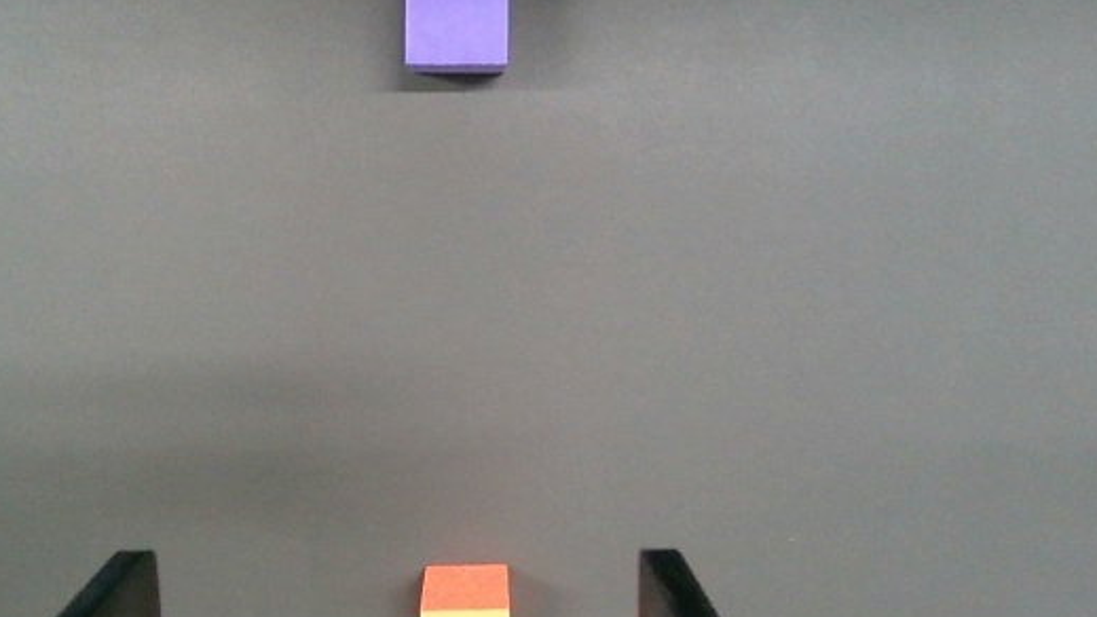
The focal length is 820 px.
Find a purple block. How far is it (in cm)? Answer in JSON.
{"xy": [457, 1], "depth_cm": 48.3}
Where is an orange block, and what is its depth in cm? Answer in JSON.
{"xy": [466, 599], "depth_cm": 56.1}
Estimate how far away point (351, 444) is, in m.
0.593
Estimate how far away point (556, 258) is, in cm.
56.2
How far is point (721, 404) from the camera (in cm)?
57.3
